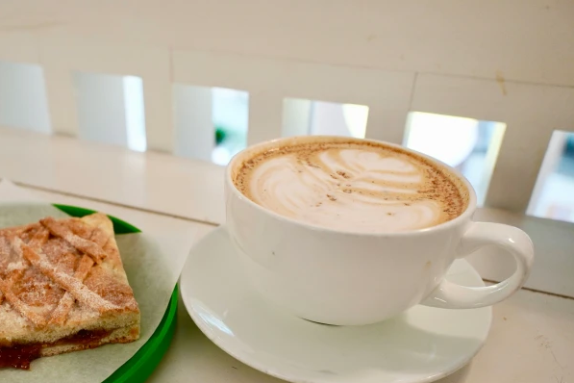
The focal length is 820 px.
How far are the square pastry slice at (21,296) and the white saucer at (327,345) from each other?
0.148 metres

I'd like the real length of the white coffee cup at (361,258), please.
0.127 metres

